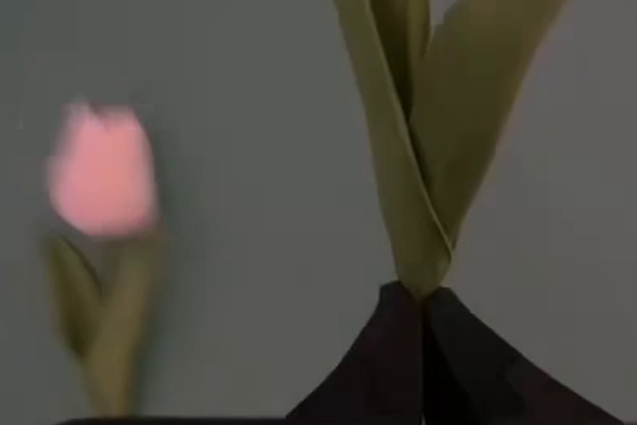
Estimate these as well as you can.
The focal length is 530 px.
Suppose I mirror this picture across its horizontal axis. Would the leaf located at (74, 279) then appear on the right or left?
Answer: Left
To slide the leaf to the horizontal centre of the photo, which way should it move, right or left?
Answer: Right
